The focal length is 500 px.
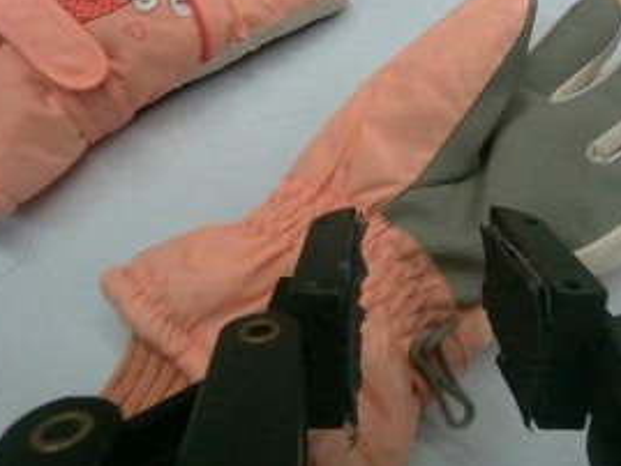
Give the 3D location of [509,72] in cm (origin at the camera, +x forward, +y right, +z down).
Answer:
(14.9, 6.2, -5.0)

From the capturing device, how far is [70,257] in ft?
0.650

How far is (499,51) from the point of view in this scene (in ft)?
0.487

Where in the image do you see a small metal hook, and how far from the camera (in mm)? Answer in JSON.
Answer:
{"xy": [442, 374], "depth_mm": 114}

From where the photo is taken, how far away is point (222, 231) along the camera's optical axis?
0.137 metres

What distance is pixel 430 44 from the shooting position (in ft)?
0.515

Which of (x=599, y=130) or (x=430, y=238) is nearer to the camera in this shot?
(x=430, y=238)

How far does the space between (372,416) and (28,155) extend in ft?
0.520

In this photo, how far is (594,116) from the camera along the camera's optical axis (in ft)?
0.531

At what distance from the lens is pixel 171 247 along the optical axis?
0.133m

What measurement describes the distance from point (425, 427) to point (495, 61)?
0.374 ft

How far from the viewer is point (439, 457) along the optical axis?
0.470 feet

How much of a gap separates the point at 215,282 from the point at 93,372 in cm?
7.7

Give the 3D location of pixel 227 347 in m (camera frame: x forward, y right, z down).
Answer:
(0.067, -0.010, 0.015)

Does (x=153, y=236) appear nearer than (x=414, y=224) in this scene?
No

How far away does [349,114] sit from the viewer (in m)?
0.154

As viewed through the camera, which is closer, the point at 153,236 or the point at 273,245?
the point at 273,245

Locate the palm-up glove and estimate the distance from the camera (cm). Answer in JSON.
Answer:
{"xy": [435, 176], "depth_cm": 13.9}

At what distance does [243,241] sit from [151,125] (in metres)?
0.116
